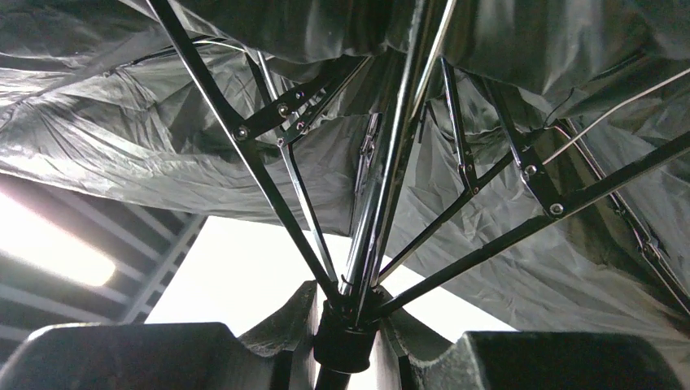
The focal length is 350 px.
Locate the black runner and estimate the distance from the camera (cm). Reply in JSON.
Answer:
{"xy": [345, 335], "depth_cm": 11.0}

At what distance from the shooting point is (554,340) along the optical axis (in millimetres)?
34

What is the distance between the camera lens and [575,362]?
3.4 cm

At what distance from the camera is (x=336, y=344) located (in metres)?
0.110

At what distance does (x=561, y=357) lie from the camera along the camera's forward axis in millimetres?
34

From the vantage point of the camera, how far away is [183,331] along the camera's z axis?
36 millimetres

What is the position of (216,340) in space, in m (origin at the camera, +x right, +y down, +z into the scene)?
(-0.014, 0.014, 0.036)

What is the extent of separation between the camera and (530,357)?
34 millimetres

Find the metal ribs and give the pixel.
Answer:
[253, 155]

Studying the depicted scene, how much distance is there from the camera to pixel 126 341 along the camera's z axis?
0.035m

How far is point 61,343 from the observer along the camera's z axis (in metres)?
0.035
